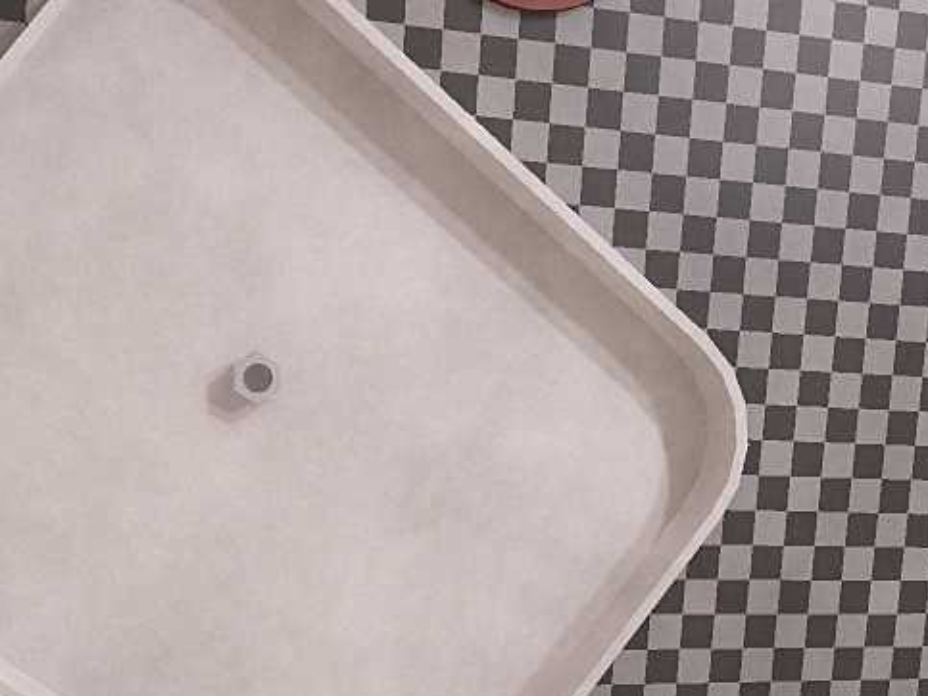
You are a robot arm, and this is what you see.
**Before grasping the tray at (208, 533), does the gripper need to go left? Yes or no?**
yes

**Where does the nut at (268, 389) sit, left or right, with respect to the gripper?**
Left, no doubt.

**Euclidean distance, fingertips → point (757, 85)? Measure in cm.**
Looks like 38.2 cm.

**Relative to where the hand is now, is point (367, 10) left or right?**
Left!

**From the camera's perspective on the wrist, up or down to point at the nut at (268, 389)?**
Go up to aim at the nut at (268, 389).

